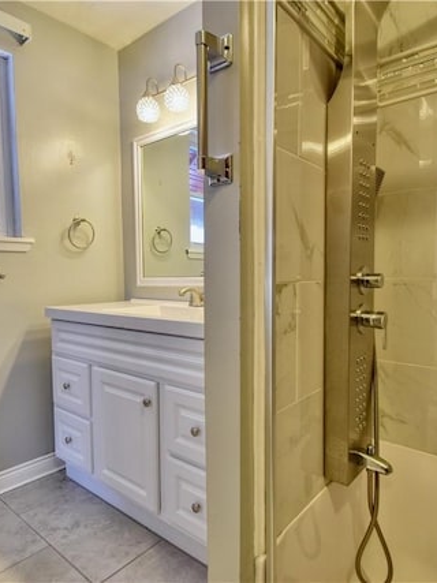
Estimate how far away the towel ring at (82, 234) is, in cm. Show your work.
Endpoints: (80, 217), (80, 251)
Actual span ≈ 19.2 cm
Span in pixels = 251 - 217 = 34 px
Focal length ≈ 370 px
Depth = focal length × actual span / span in pixels = 370 × 19.2 / 34 = 208.9 cm
